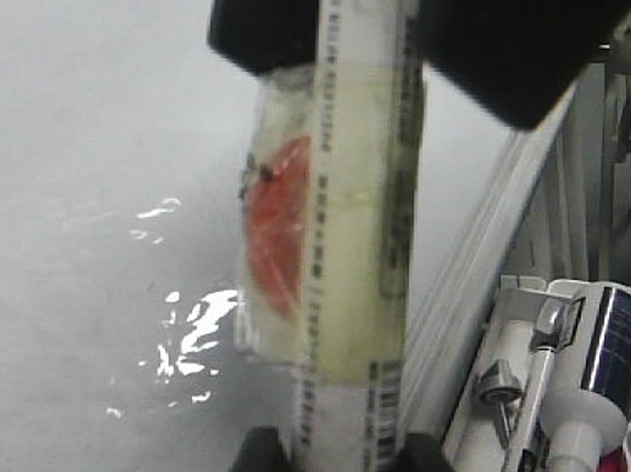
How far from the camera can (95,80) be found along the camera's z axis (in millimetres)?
238

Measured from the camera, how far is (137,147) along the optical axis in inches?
9.21

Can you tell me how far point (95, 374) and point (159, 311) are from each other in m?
0.025

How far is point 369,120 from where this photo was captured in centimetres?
9.8

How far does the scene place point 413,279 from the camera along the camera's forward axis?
0.273 metres

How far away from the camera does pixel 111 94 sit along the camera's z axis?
0.239 m

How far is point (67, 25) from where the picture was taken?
24.4 centimetres

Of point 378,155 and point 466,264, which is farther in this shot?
point 466,264

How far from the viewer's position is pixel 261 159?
0.120 m

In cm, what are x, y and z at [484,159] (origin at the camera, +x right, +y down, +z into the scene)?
(7.0, -3.1, 33.6)

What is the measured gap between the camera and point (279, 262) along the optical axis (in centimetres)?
11.4

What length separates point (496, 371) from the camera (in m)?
0.448

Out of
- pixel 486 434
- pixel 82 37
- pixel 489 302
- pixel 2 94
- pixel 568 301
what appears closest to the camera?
pixel 2 94

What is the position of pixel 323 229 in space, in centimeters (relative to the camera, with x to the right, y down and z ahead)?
(0.1, -0.1, 9.9)

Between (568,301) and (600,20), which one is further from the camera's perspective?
(568,301)

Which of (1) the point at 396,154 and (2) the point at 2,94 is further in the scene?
(2) the point at 2,94

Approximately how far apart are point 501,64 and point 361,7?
0.018m

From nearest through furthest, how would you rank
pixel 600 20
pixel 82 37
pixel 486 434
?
1. pixel 600 20
2. pixel 82 37
3. pixel 486 434

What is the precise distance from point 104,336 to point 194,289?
0.098 ft

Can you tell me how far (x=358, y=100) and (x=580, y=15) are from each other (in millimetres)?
27

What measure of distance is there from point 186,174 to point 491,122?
0.542 feet

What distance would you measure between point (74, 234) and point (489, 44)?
0.451 feet

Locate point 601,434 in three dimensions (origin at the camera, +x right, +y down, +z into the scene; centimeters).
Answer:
(13.4, 9.3, 38.0)
